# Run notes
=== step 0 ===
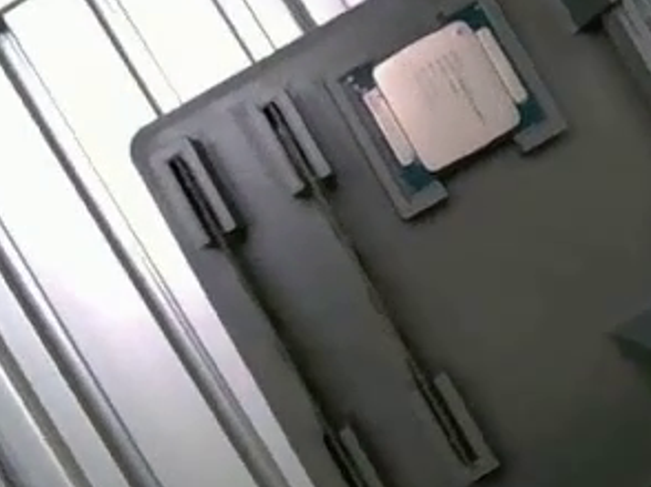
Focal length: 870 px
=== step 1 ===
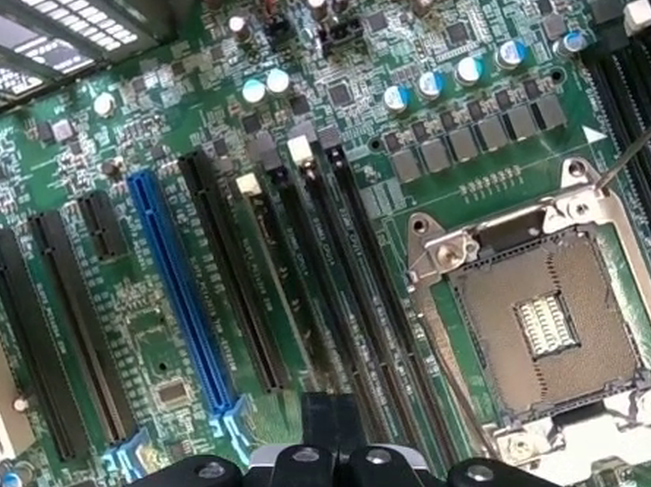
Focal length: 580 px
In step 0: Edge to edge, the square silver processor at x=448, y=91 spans 4.8 cm.
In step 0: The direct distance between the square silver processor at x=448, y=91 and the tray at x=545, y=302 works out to 8.1 cm.
